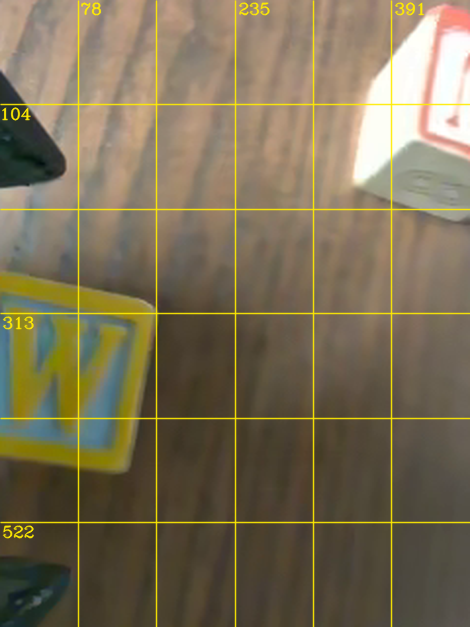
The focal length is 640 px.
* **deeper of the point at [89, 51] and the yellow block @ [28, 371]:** The point at [89, 51]
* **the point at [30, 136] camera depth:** 8.2 centimetres
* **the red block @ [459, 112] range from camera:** 12.8 centimetres
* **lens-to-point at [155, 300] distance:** 14.1 centimetres
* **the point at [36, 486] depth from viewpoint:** 13.0 centimetres
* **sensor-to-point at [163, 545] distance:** 13.3 centimetres
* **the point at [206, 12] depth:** 15.4 centimetres
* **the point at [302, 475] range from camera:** 14.1 centimetres
